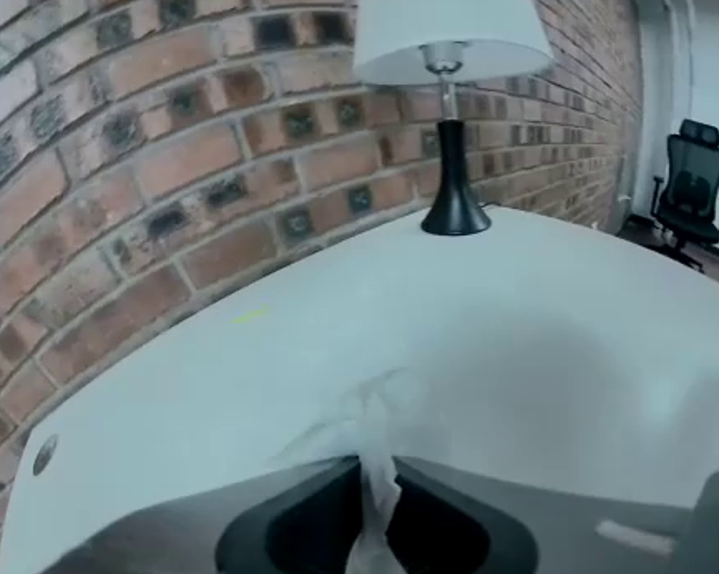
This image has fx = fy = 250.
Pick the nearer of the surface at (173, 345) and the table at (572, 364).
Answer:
the table at (572, 364)
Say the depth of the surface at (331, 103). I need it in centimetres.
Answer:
29.9cm
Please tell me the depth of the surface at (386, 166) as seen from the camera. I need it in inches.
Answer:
14.6in
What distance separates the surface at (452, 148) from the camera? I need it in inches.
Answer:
11.2in
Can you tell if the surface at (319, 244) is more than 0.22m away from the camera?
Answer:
yes
